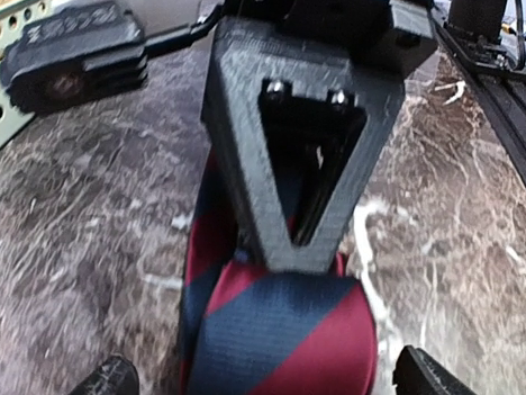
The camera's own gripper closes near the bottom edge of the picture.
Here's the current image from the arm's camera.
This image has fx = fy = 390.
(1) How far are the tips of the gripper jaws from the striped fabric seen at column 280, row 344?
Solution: The striped fabric seen at column 280, row 344 sits 1.6 centimeters from the gripper's fingertips.
